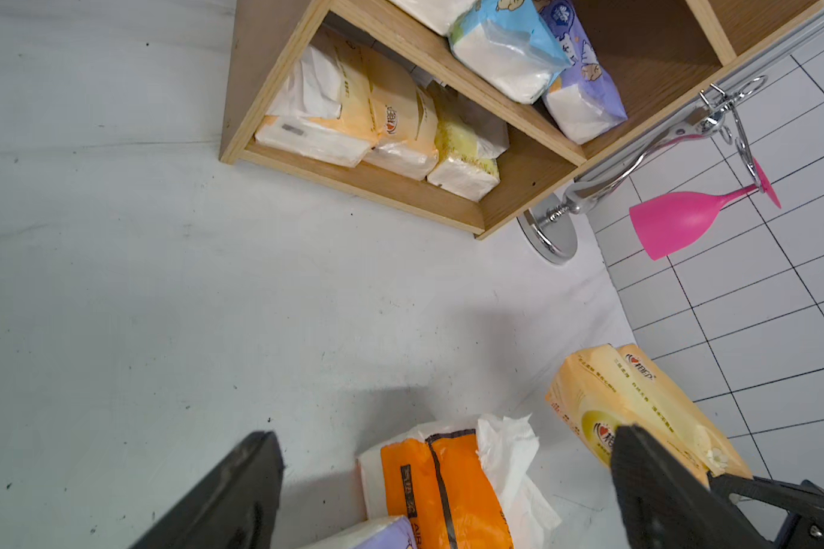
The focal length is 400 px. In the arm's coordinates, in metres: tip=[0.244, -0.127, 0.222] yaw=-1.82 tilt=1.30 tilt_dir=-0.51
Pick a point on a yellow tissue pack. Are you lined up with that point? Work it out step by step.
Yellow tissue pack: pixel (609, 390)
Going straight down, the gripper lands at: (163, 528)
Gap right in the picture ~ 0.260 m
Gap up in the picture ~ 0.093 m
Picture right, in the arm's axes = (cos(yaw), sin(yaw)) = (cos(-1.82), sin(-1.82)) = (-0.247, -0.969)
Picture up, in the arm's axes = (-sin(yaw), cos(yaw)) = (0.969, -0.247)
Move = gap right * picture right + gap up * picture up = 0.260 * (-0.247, -0.969) + 0.093 * (0.969, -0.247) = (0.026, -0.275) m
Goal = tip + move = (0.244, -0.127) + (0.026, -0.275) = (0.270, -0.402) m
Length of the move = sqrt(0.026**2 + (-0.275)**2) = 0.276 m
Lined up (within 0.02 m)? 0.276 >= 0.02, so no
